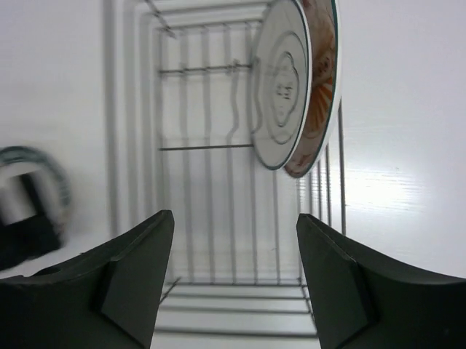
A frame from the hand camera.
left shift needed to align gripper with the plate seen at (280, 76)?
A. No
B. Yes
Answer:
A
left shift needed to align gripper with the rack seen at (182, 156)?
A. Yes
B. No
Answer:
A
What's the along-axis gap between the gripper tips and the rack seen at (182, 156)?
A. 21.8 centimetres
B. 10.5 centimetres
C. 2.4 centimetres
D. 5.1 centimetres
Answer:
A
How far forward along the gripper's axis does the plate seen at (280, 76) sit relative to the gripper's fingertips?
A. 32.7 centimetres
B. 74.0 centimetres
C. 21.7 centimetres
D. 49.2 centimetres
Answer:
C
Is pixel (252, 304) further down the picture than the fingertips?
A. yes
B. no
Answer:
A
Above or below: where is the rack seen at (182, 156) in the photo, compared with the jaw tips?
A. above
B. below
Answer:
A
